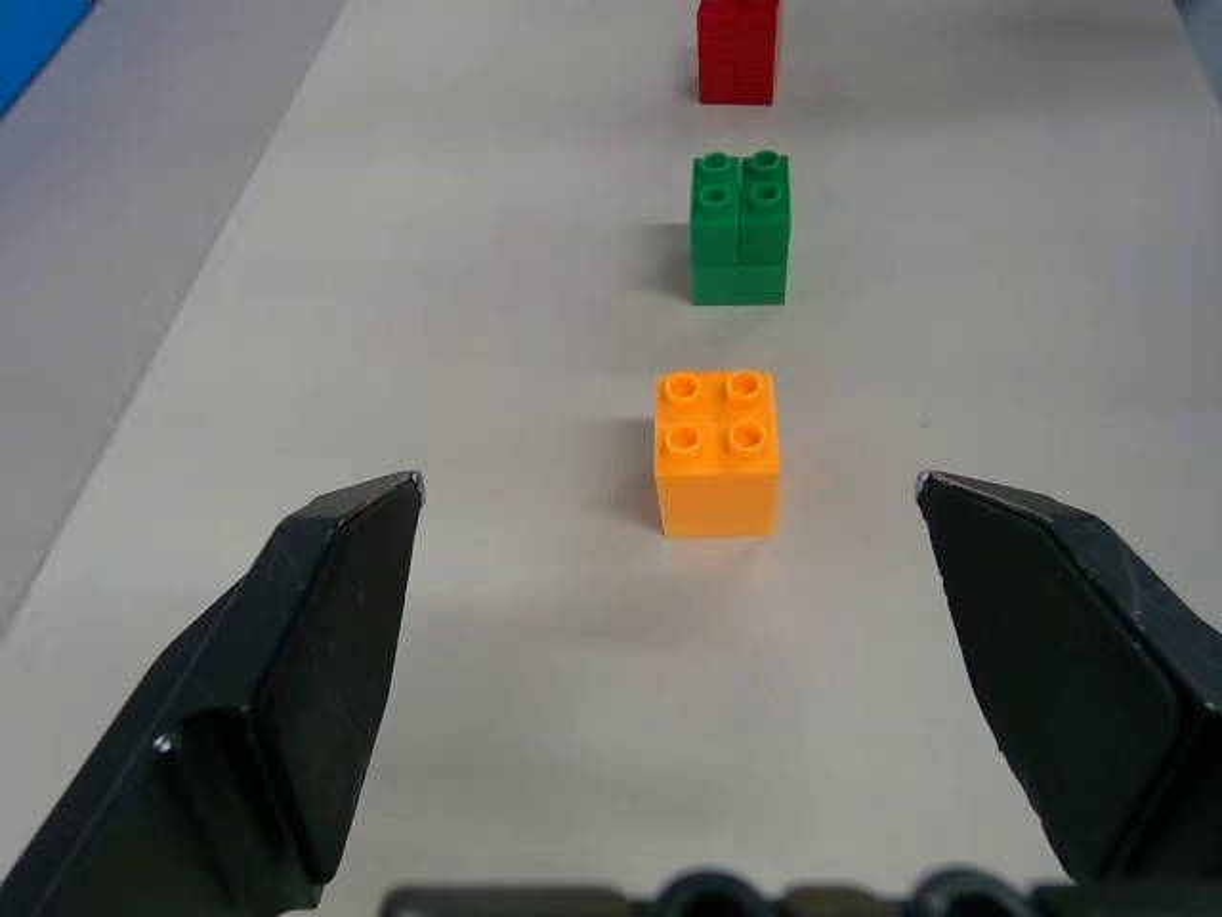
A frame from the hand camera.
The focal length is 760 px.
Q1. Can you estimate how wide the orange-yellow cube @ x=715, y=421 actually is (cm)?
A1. 3.0 centimeters

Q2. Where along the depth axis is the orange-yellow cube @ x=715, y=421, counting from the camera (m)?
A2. 0.192 meters

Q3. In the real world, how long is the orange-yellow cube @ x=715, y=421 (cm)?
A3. 4.5 centimeters

